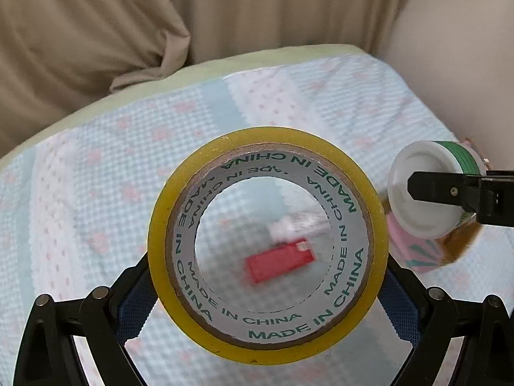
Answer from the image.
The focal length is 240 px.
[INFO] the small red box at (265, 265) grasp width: 1.7 inches.
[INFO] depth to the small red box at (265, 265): 13.9 inches.
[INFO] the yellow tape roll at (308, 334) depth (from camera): 3.0 inches.
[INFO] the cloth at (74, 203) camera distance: 15.4 inches.
